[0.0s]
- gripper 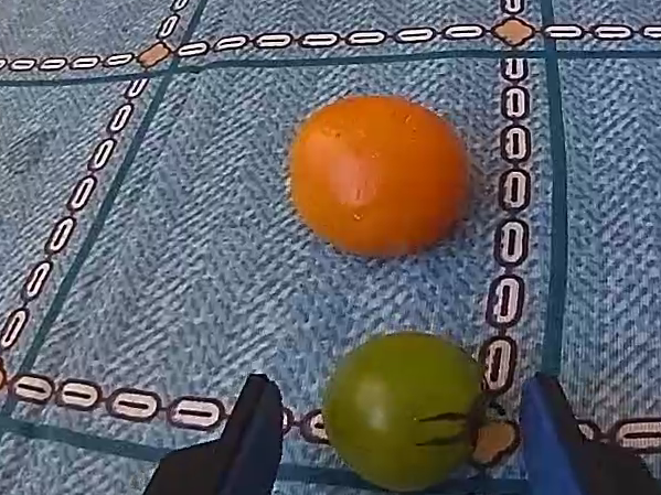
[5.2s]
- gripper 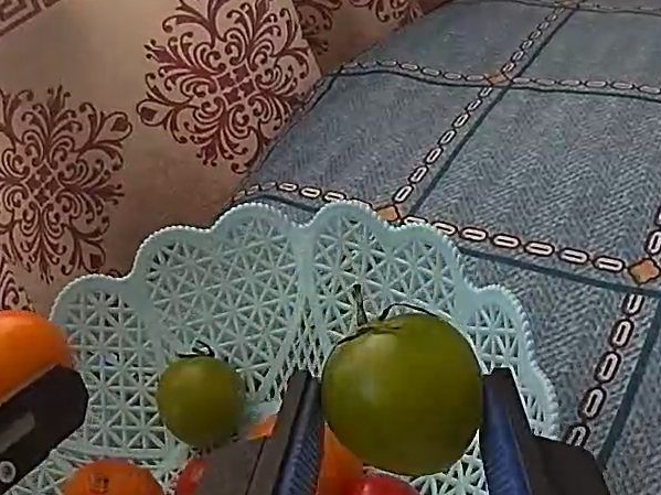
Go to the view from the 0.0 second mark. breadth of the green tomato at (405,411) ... 1.1 inches.
